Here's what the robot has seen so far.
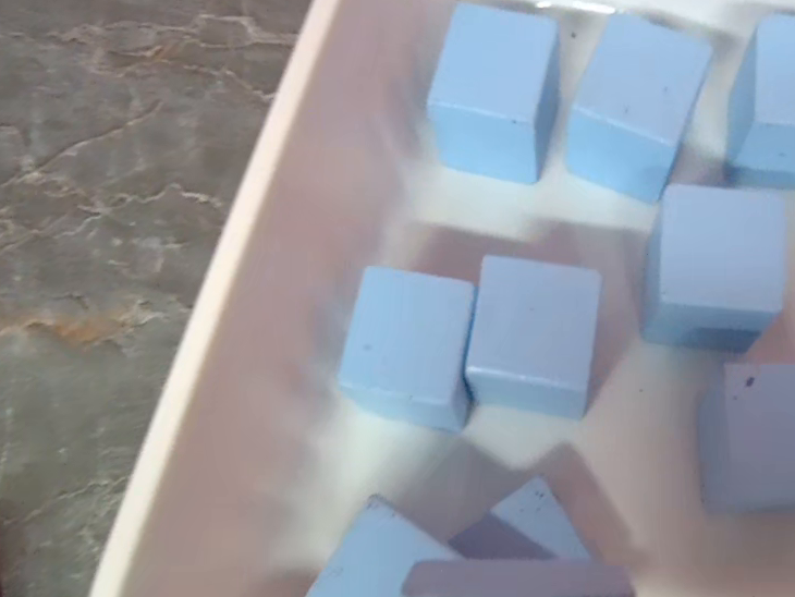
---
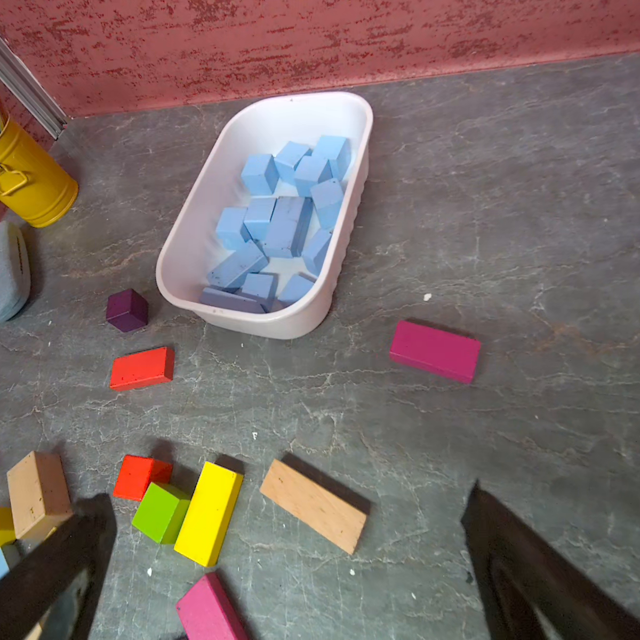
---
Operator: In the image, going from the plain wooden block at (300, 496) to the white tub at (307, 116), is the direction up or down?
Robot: up
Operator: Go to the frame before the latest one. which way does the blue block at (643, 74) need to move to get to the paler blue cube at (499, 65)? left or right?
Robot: left
